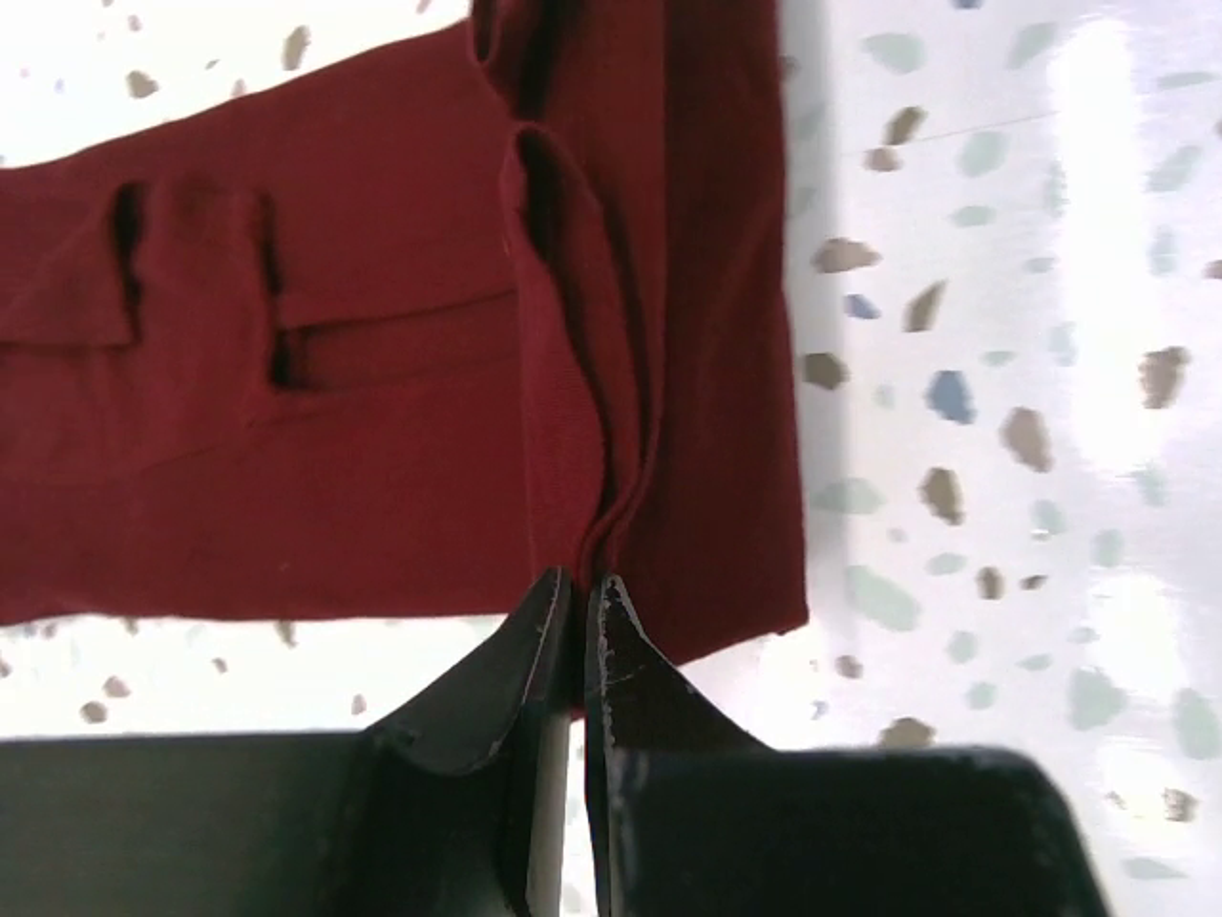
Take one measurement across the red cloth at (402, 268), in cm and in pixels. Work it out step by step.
True span ≈ 24.3 cm
Opposite edges: (402, 42), (402, 616)
Span in pixels = 616 - 42 = 574 px
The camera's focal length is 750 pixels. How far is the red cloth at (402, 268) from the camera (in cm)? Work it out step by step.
Depth = focal length * true span / span in pixels = 750 * 24.3 / 574 = 31.8 cm
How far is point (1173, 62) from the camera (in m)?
0.220
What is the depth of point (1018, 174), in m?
0.235
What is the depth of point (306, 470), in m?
0.328
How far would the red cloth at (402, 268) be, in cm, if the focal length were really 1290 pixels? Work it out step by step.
Depth = focal length * true span / span in pixels = 1290 * 24.3 / 574 = 54.6 cm
